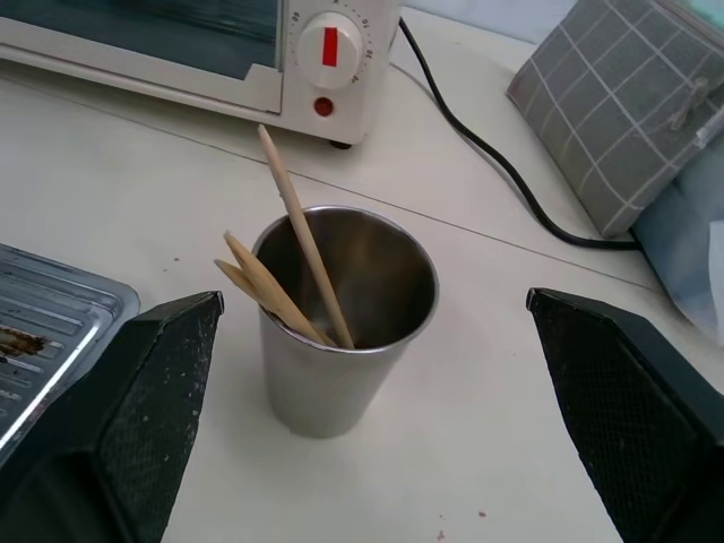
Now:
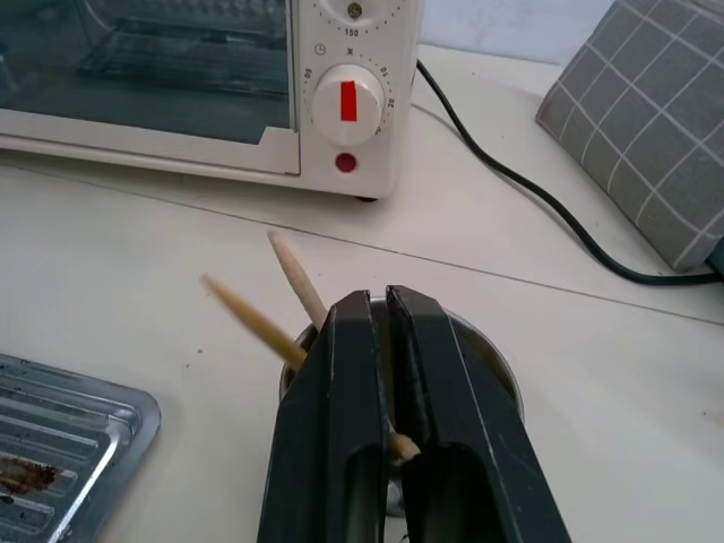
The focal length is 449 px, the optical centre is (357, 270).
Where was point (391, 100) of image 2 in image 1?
[370, 51]
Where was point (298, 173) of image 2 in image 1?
[278, 112]
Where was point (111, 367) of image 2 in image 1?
[94, 265]
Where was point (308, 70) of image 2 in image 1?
[296, 14]
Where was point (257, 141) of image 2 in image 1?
[243, 77]
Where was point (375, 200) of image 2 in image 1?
[348, 147]
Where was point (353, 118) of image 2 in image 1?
[333, 63]
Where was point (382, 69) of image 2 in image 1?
[364, 21]
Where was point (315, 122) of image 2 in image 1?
[298, 64]
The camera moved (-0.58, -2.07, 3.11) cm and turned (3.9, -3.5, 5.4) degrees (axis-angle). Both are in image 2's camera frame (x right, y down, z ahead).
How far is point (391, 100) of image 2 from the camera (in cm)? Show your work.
Same point in image 1: (370, 51)
Lens distortion: small
With the camera's turn undone = (370, 51) rotated by (-3.9, 3.5, -5.4) degrees = (378, 86)
Shift in y = 86 - 100 = -14 px
Pixels from centre = 86 - 270 = -184 px
Depth = (focal length × move down - pixels from centre × move ahead) / shift = (449 × (-2.07) - (-184) × 3.11) / (-14) = (-929.43 - (-572.24)) / (-14) = -357.19 / (-14) = 25.5 cm
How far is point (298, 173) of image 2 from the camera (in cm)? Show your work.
Same point in image 1: (278, 112)
Lens distortion: small
With the camera's turn undone = (278, 112) rotated by (-3.9, 3.5, -5.4) degrees = (295, 153)
Shift in y = 153 - 173 = -20 px
Pixels from centre = 153 - 270 = -117 px
Depth = (focal length × move down - pixels from centre × move ahead) / shift = (449 × (-2.07) - (-117) × 3.11) / (-20) = (-929.43 - (-363.87)) / (-20) = -565.56 / (-20) = 28.3 cm
